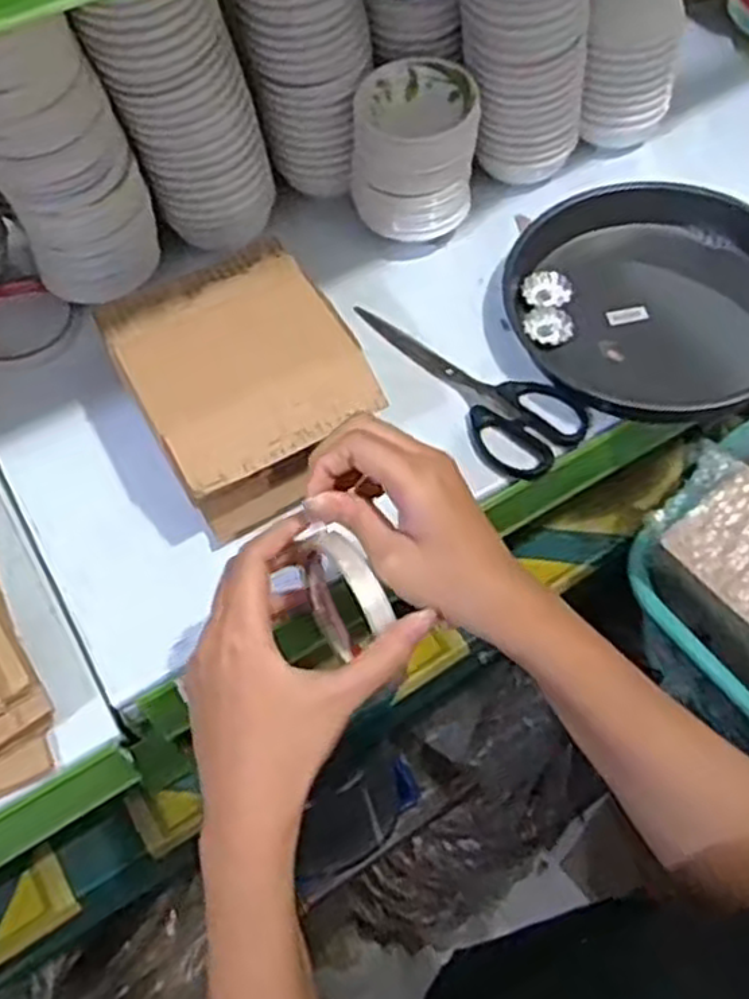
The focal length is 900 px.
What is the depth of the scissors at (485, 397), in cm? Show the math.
Edge pixels: (356, 313), (587, 408)
Actual span across the view ≈ 17.6 cm
Span in pixels = sqrt((587 - 356)^2 + (408 - 313)^2) = 250 px
Distance = focal length * actual span / span in pixels = 900 * 17.6 / 250 = 63.4 cm
